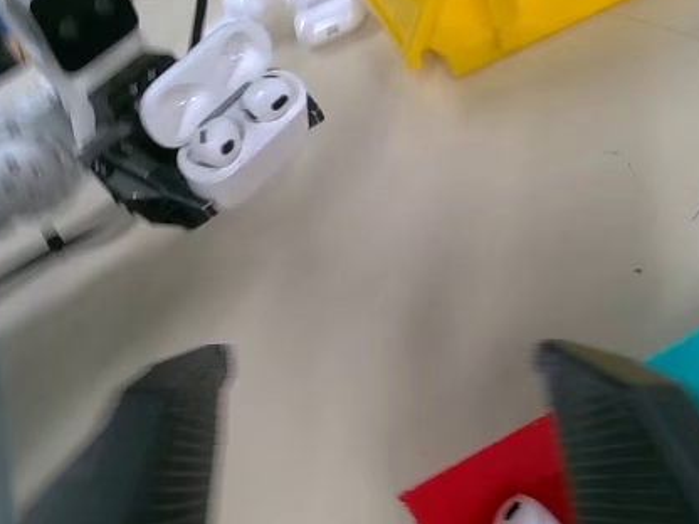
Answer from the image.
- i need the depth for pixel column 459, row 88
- 400 mm
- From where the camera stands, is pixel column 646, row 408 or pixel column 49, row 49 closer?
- pixel column 646, row 408
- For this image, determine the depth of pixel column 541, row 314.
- 264 mm
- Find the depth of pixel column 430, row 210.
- 333 mm
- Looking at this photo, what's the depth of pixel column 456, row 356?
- 264 mm
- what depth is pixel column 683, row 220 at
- 271 mm
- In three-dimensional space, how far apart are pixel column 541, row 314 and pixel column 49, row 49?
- 223 mm
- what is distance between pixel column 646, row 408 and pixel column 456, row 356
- 195 mm
